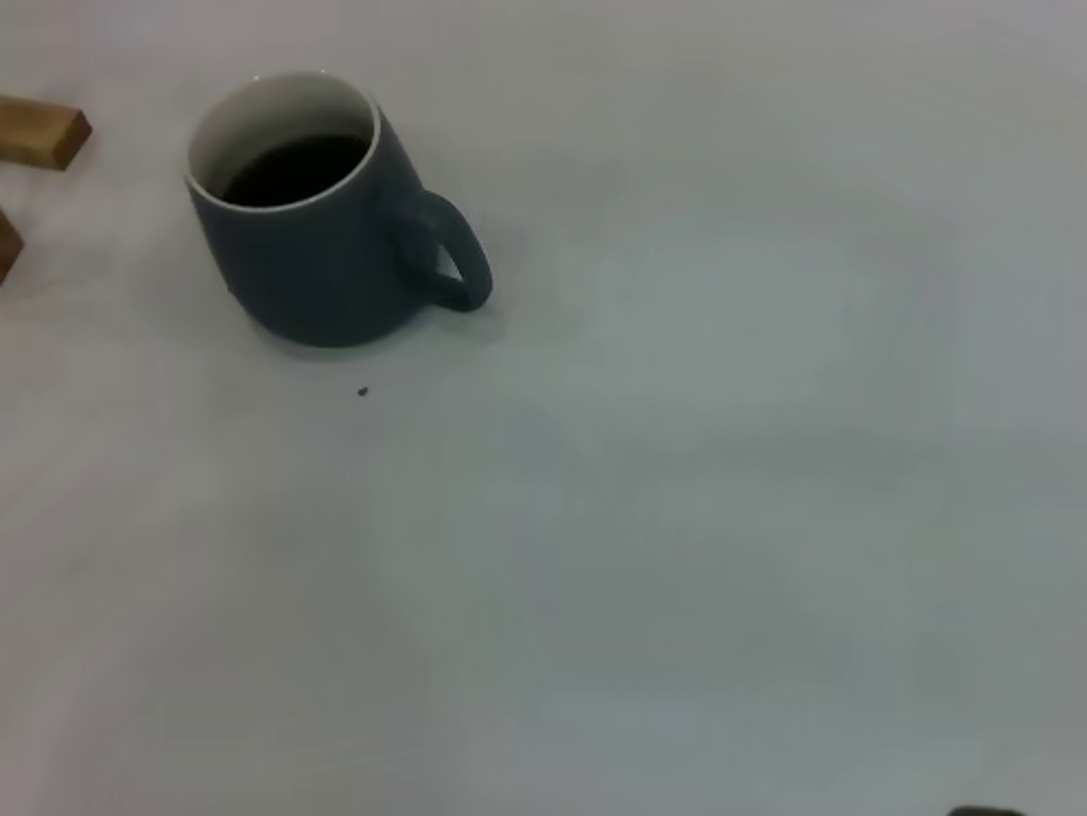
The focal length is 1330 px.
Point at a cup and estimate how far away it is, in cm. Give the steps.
Pixel: (324, 224)
Edges: (232, 292), (408, 159)
Apparent span = √((408 - 232)² + (292 - 159)²) = 221 px
Real span ≈ 8.4 cm
Depth = focal length · real span / apparent span = 1330 · 8.4 / 221 = 50.6 cm
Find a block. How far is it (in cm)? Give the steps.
Pixel: (36, 132)
Edges: (35, 166), (45, 103)
Apparent span = √((45 - 35)² + (166 - 103)²) = 64 px
Real span ≈ 2.9 cm
Depth = focal length · real span / apparent span = 1330 · 2.9 / 64 = 60.3 cm
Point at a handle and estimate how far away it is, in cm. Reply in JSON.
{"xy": [429, 217], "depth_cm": 48.4}
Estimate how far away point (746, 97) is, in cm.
58.5
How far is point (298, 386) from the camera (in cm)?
51.9
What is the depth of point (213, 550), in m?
0.49
